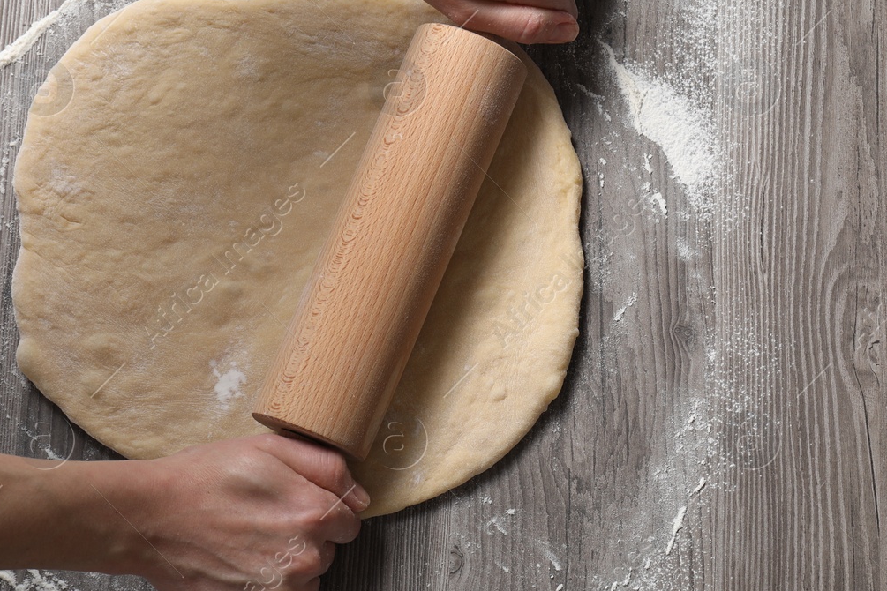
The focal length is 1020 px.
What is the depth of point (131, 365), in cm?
54.6
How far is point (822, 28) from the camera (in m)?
0.605
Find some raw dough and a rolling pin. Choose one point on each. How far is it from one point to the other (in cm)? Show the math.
Raw dough: pixel (246, 220), depth ≈ 55.5 cm
Rolling pin: pixel (391, 238), depth ≈ 51.7 cm
Gap in the image plane ≈ 8.7 cm
Depth gap = 55.5 − 51.7 = 3.8 cm
Total distance = √(gap in the image plane² + depth gap²) = √(8.7² + 3.8²) = 9.5 cm
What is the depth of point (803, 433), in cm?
58.2
